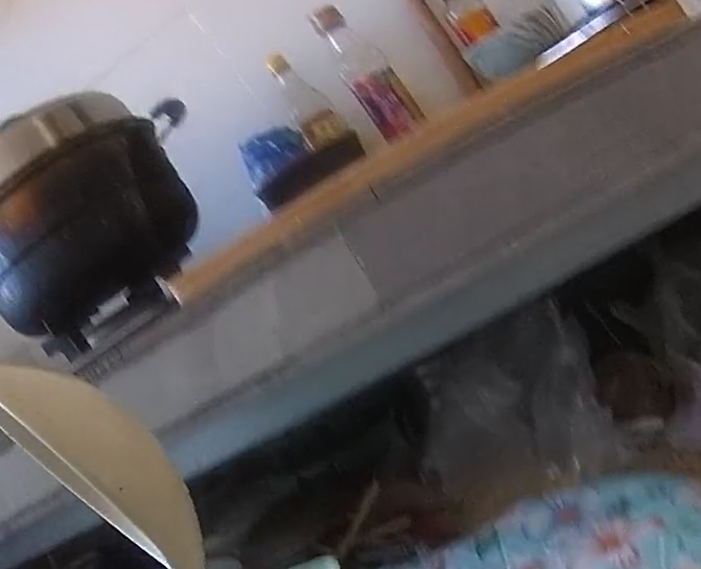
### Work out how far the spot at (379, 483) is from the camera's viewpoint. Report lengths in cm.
~79.3 cm

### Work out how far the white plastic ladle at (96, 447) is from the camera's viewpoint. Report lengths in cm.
~10.6 cm

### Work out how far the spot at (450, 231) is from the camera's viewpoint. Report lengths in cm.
~39.6 cm

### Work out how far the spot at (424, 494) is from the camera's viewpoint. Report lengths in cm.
~65.4 cm

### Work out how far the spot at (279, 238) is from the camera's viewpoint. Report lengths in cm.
~41.9 cm

